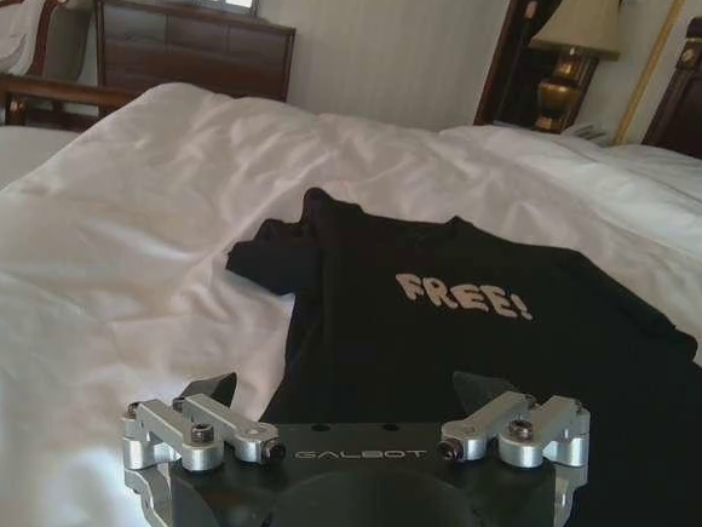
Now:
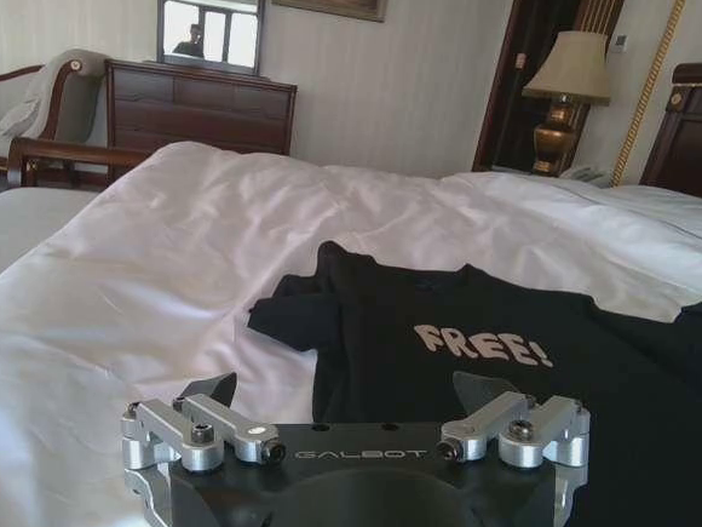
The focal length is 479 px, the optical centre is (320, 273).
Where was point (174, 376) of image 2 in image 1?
[149, 315]
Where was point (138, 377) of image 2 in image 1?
[111, 315]
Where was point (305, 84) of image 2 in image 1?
[304, 27]
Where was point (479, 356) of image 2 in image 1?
[459, 307]
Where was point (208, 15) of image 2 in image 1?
out of view
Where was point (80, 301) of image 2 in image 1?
[54, 237]
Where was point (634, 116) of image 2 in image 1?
[643, 73]
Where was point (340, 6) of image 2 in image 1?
out of view
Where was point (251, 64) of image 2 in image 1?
[248, 4]
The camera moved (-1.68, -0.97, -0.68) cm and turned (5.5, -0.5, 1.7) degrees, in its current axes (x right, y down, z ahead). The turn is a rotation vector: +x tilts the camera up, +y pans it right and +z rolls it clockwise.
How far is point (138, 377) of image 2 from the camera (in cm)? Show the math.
Match in image 1: (111, 315)
Lens distortion: small
With the camera's turn undone = (111, 315) rotated by (-5.5, 0.5, -1.7) degrees = (115, 368)
Parallax in x = 115 - 138 = -23 px
Pixels from centre = 115 - 320 = -205 px
Depth = (focal length · move right - pixels from centre · move ahead) / parallax = (479 · (-1.68) - (-205) · (-0.68)) / (-23) = (-804.72 - 139.4) / (-23) = -944.12 / (-23) = 41.0 cm
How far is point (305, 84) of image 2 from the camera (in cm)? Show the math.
Match in image 1: (304, 27)
Lens distortion: small
With the camera's turn undone = (304, 27) rotated by (-5.5, 0.5, -1.7) degrees = (302, 83)
Parallax in x = 302 - 305 = -3 px, too small to triangulate
Estimated depth ≈ 346.5 cm
